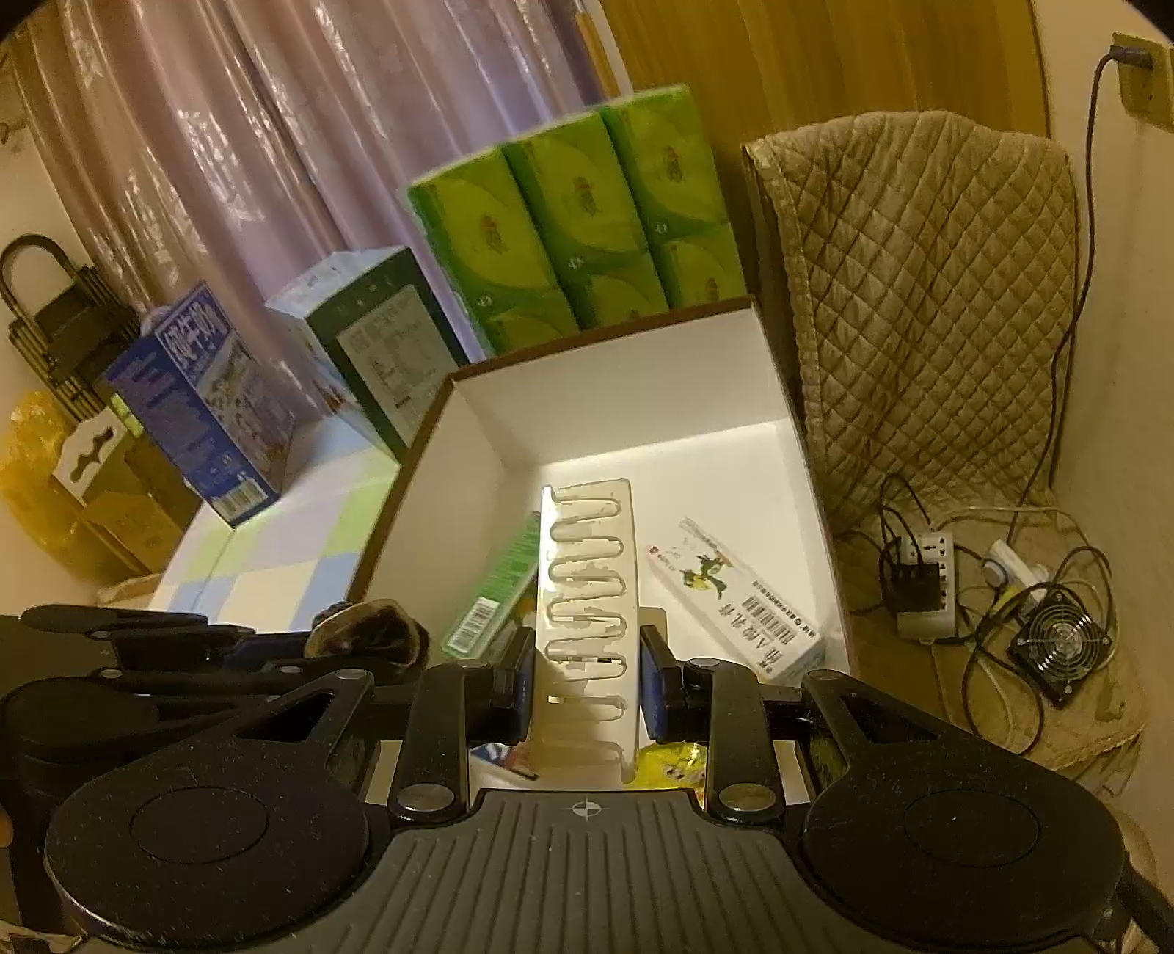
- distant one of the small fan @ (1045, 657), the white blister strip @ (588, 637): the small fan
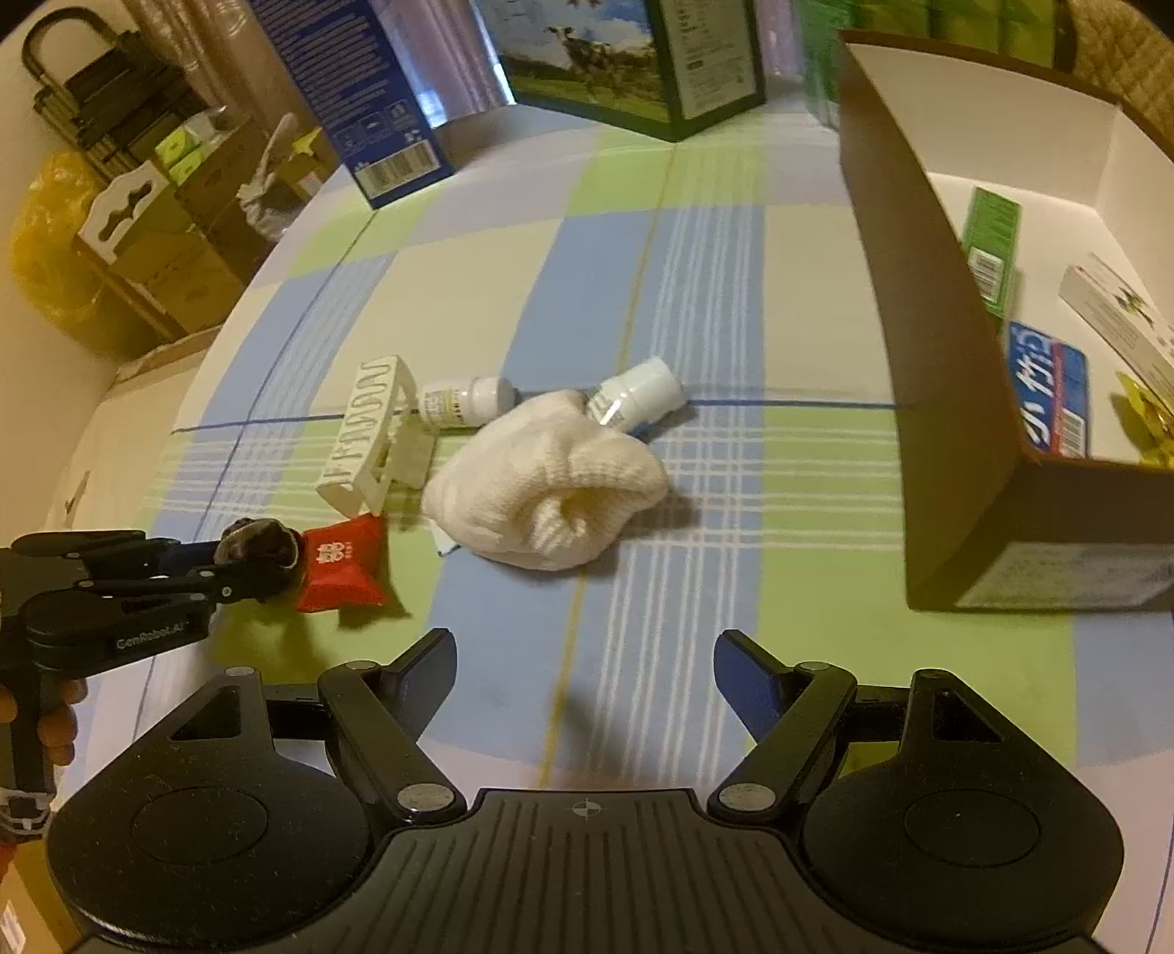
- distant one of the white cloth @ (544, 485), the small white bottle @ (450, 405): the small white bottle
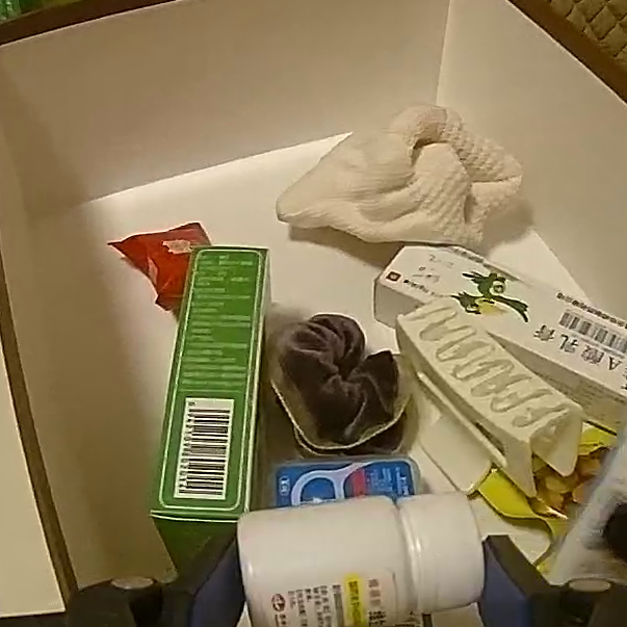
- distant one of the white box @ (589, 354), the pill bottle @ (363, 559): the white box
